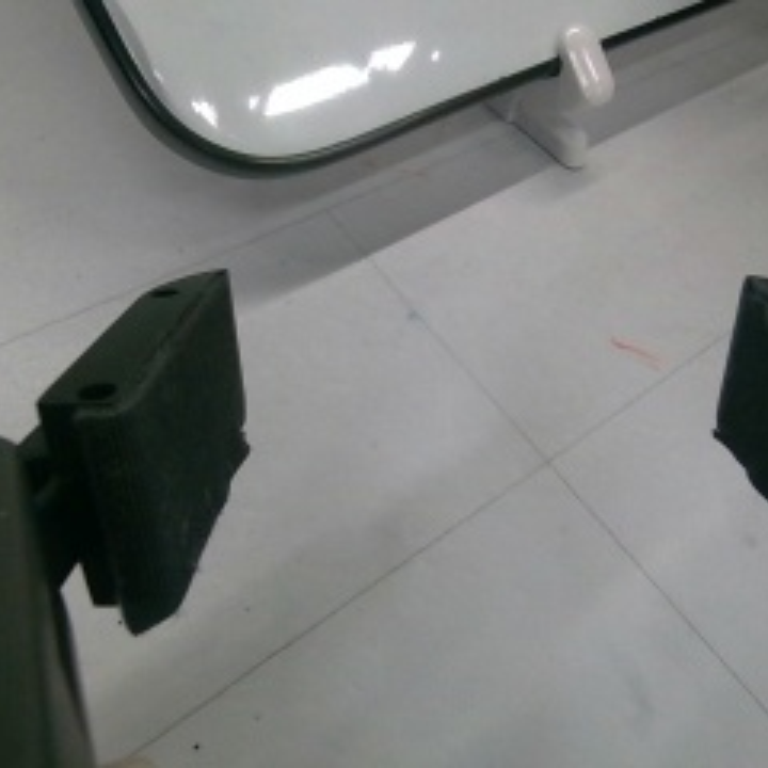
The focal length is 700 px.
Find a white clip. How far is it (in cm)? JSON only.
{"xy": [542, 107], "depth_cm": 20.9}
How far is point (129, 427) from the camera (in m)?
0.07
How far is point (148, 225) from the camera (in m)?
0.18
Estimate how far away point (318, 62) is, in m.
0.16
